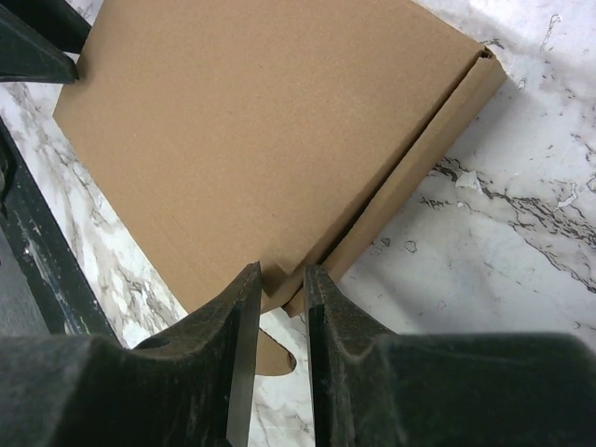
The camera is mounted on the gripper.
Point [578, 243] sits 129 mm from the camera.
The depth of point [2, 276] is 518 mm.
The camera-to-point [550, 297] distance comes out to 136 mm.
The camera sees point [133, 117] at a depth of 191 mm.
